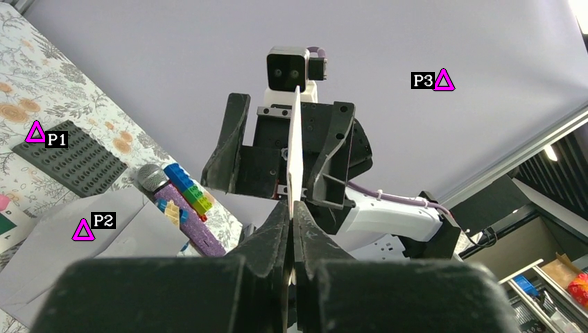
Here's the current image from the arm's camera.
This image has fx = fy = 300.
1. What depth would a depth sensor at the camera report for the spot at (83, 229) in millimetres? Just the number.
397
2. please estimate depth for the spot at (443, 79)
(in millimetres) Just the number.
737
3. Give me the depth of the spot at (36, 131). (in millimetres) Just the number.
472
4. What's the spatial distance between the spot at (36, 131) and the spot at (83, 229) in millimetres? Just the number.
205
